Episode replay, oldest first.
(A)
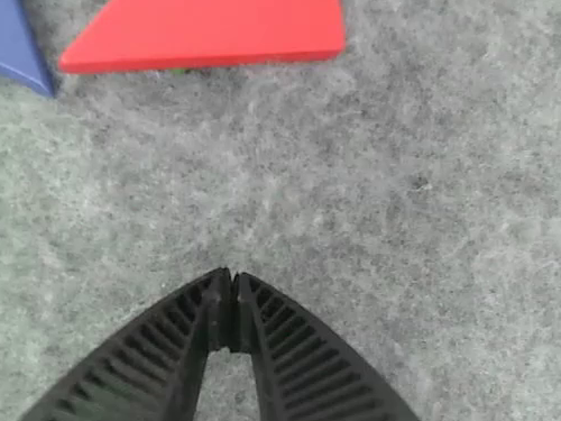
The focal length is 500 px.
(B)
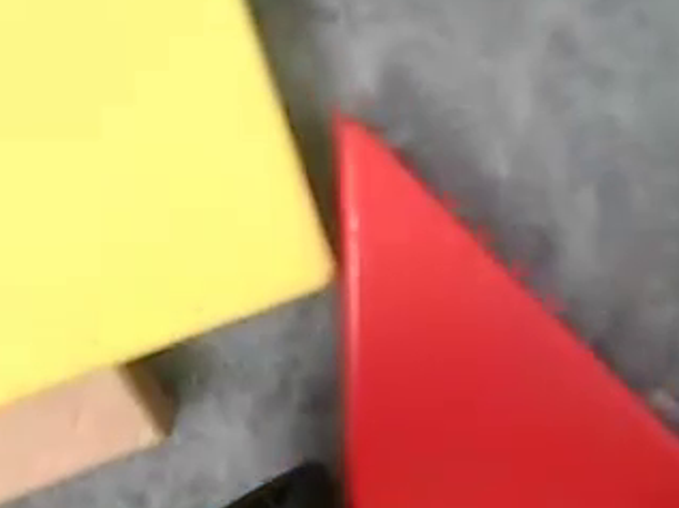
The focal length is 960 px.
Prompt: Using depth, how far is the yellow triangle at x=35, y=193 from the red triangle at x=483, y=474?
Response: around 5.5cm

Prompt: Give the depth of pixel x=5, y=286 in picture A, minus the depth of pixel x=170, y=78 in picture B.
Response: 3.0cm

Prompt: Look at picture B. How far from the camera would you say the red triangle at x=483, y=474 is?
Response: around 10.5cm

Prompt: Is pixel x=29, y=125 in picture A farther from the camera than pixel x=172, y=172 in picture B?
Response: yes

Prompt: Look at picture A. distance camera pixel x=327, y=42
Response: around 12.7cm

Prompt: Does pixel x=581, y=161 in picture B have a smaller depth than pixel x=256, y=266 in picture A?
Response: yes

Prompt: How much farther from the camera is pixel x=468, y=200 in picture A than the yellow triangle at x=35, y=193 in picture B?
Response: 5.8cm

